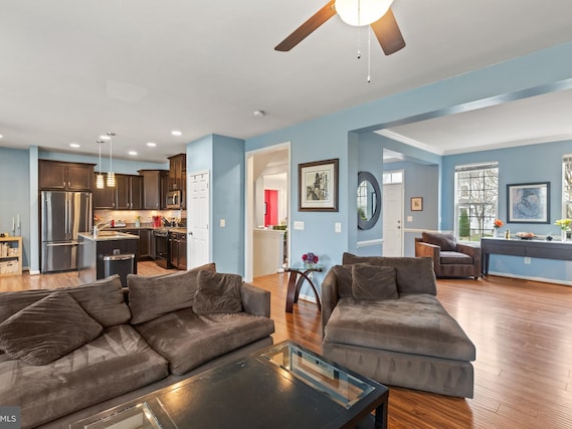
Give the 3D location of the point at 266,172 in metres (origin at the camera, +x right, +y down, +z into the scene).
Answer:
(-0.54, -1.18, 8.16)

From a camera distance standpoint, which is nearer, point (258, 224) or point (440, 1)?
point (440, 1)

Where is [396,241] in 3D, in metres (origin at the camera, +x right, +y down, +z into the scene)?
(2.64, 0.65, 7.17)

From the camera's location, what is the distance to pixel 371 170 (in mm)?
4888

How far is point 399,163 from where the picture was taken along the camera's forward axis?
7.47m

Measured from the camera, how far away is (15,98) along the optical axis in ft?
11.0

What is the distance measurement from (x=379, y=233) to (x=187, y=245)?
11.7ft

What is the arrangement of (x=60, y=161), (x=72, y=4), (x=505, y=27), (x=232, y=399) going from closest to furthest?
(x=232, y=399), (x=72, y=4), (x=505, y=27), (x=60, y=161)

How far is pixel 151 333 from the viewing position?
218cm

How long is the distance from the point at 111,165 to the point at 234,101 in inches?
210

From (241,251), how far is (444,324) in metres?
3.67

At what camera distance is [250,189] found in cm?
544

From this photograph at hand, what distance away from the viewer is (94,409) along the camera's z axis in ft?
5.13

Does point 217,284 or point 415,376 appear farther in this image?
point 217,284

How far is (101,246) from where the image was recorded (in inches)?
168

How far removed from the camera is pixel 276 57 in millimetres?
2568

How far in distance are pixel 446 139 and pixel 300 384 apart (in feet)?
18.9

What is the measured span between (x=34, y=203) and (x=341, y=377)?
7018mm

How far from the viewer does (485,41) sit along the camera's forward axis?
7.96 ft

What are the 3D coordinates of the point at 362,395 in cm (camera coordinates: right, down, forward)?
(39, 94, 153)

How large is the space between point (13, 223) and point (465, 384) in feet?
26.8

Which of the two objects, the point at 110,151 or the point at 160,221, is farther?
the point at 160,221

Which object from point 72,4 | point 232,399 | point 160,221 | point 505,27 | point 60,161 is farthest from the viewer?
point 160,221
